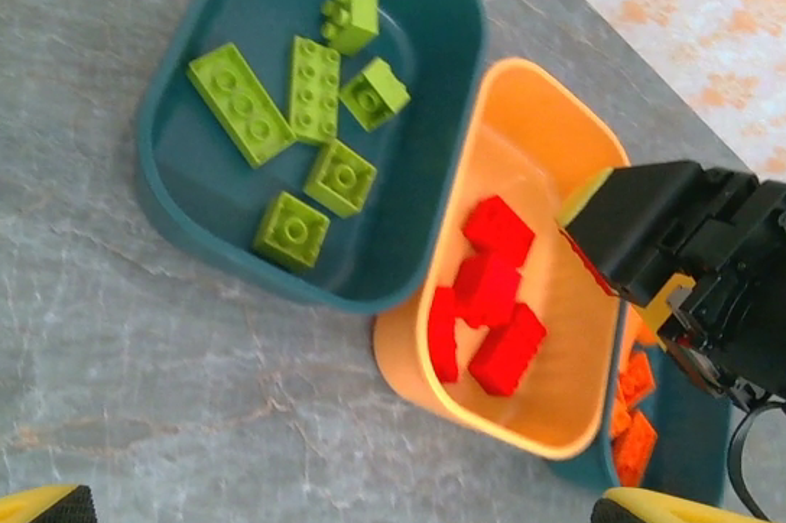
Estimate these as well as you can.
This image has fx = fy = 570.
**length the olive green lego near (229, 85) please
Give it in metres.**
around 0.065 m

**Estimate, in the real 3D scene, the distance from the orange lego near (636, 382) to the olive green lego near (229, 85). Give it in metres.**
around 0.386 m

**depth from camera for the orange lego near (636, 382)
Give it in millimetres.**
around 462 mm

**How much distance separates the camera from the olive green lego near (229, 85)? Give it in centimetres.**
around 32.0 cm

